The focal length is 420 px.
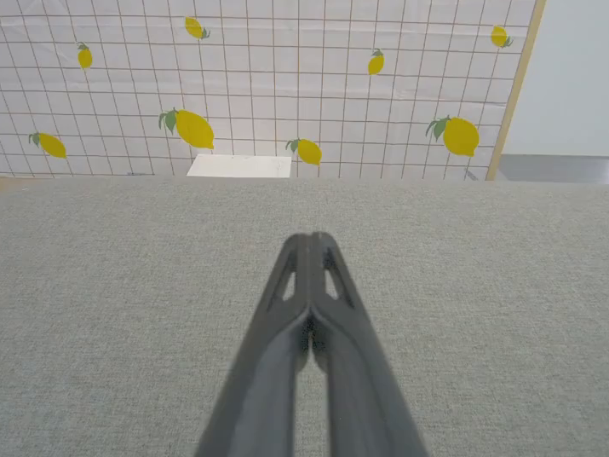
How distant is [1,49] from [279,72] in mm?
580

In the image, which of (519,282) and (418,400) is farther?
(519,282)

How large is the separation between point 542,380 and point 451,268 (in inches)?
3.89

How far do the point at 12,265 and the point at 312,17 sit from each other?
683mm

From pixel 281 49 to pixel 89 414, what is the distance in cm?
75.9

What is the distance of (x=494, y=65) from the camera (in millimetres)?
833

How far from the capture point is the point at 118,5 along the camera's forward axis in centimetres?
77.0

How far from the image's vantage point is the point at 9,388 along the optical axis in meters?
0.231

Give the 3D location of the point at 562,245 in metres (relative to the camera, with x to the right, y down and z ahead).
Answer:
(0.210, 0.013, 0.341)

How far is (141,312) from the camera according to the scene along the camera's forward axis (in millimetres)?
278

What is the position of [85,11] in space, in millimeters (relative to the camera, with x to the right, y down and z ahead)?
(-427, -424, 775)

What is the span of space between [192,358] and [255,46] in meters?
0.720

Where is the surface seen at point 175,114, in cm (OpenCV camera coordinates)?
(-28.5, -25.3, 90.2)

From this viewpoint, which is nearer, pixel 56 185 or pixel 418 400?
pixel 418 400

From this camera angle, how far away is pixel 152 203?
1.303 feet

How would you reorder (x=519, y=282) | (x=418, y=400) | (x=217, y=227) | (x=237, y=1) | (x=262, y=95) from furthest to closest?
(x=262, y=95)
(x=237, y=1)
(x=217, y=227)
(x=519, y=282)
(x=418, y=400)

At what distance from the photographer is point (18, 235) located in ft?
1.177

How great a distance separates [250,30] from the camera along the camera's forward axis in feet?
2.621

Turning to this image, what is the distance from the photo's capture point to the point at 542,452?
0.206 m

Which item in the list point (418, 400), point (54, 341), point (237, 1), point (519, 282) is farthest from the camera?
point (237, 1)

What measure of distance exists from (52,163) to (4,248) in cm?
74.7

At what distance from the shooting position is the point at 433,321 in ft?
0.894

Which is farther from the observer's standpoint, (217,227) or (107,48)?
(107,48)
